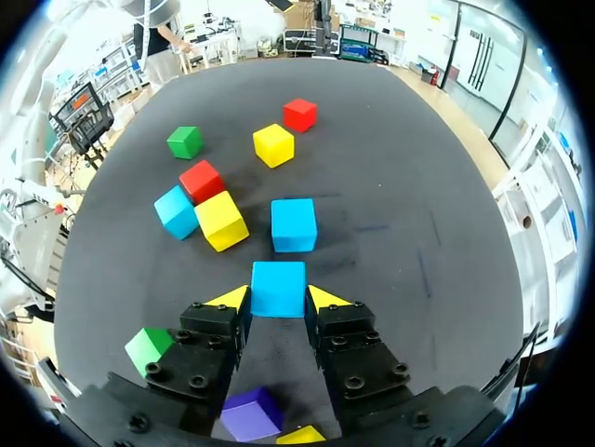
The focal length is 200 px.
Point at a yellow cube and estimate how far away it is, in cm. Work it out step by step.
Pixel: (221, 223)
Endpoints: (202, 232), (239, 211)
Apparent span = sqrt((239 - 202)^2 + (232 - 211)^2) = 43 px
Actual span ≈ 3.0 cm
Distance from the camera = focal length * actual span / apparent span = 200 * 3.0 / 43 = 14.0 cm
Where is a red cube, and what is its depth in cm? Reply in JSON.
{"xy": [300, 112], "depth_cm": 20.5}
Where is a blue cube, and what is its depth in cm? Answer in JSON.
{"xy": [277, 286], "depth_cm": 10.3}
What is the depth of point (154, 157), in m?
0.223
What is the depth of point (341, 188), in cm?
18.3
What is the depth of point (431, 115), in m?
0.275
